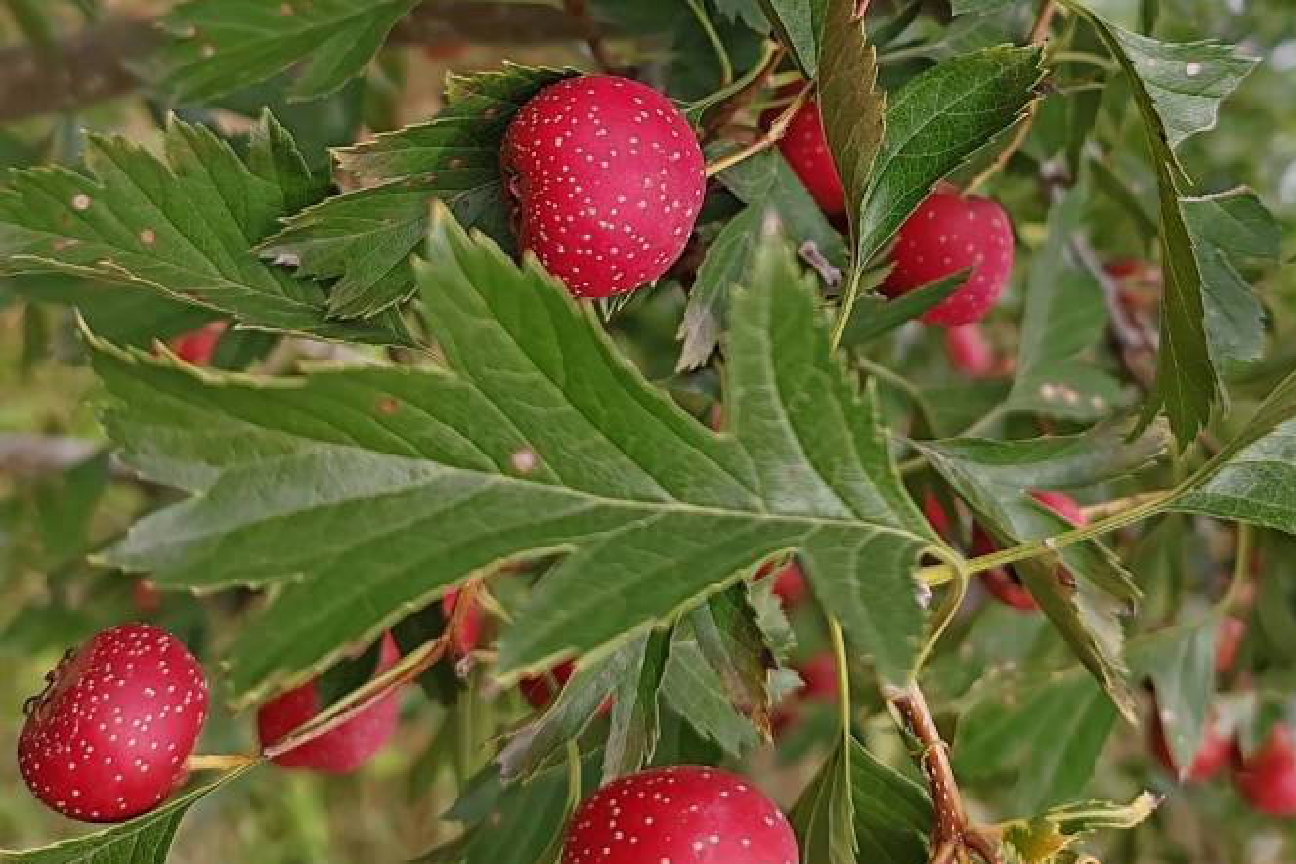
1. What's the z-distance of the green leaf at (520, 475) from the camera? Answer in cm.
Depth: 20.5 centimetres.
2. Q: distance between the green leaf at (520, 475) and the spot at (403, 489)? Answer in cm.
~1.0 centimetres
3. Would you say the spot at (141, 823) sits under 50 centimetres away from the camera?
yes
